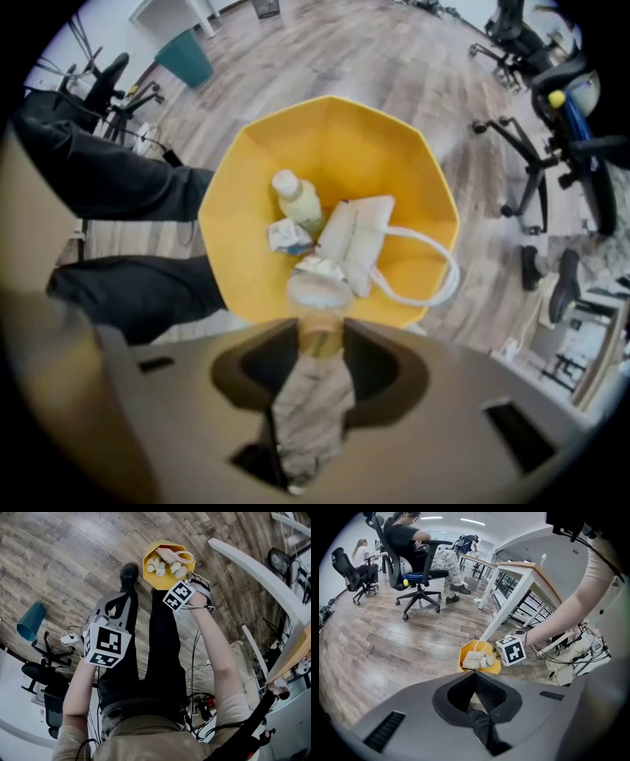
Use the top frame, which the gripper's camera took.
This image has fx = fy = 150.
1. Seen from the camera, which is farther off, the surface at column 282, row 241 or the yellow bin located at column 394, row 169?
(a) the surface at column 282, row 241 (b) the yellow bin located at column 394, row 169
a
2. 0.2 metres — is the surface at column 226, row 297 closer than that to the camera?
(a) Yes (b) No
a
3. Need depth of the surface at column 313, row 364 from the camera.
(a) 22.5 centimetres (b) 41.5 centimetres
b
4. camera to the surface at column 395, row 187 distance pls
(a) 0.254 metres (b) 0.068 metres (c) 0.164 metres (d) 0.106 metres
c
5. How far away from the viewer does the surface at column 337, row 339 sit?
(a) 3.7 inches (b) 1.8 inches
a
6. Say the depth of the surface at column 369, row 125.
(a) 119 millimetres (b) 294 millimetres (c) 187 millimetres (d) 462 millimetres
a
